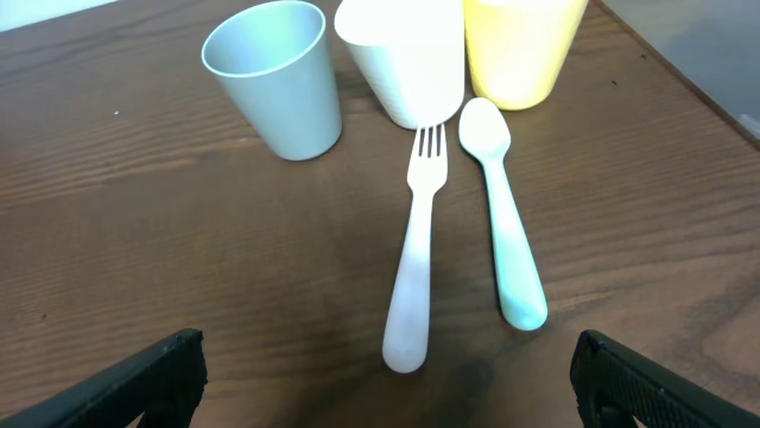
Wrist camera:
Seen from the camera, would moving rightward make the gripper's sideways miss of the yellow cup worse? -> no
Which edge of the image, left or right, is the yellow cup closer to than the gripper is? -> right
